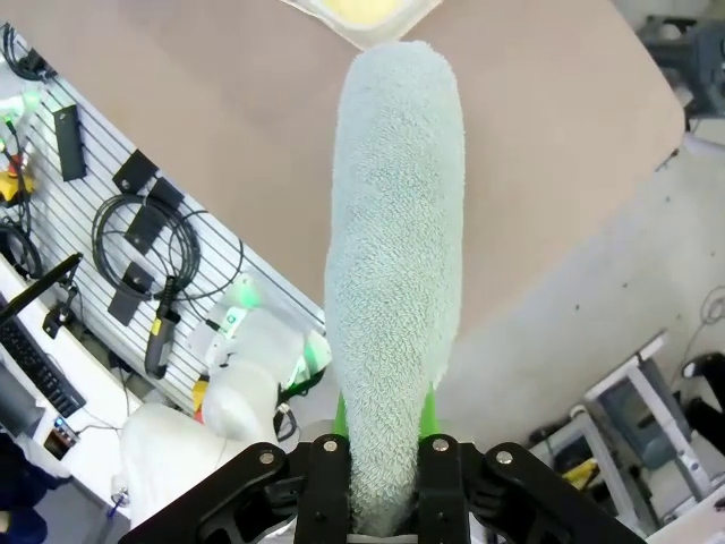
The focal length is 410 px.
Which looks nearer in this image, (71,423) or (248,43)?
(248,43)

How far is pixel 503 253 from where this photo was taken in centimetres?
53.7

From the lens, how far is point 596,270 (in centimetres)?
148.5

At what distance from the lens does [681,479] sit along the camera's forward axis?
2189 millimetres

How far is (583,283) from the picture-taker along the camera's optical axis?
1.51m

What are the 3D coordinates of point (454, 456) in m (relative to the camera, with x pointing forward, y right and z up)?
(0.094, 0.023, -0.043)

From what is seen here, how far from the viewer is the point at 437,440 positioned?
0.329 ft

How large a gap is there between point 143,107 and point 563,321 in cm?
164.7

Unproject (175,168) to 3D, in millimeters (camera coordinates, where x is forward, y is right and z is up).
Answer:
(512, -259, 156)

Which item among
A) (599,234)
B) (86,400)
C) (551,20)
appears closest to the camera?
(551,20)

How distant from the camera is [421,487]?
0.277 feet

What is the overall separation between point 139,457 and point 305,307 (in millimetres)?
417

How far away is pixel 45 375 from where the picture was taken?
78.0 centimetres

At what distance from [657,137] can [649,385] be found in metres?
1.47

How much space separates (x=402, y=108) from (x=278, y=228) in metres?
0.43

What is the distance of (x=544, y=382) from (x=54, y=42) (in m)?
2.02

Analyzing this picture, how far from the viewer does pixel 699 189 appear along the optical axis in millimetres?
1306

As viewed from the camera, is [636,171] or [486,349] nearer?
[636,171]

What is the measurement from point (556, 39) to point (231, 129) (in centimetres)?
43.1

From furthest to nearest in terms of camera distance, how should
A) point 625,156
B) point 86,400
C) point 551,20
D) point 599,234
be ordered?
point 599,234 → point 86,400 → point 625,156 → point 551,20

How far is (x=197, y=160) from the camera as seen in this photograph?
50.6 centimetres

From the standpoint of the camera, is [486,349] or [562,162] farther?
[486,349]

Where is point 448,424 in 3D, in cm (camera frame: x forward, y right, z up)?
(184.6, 40.3, -67.7)
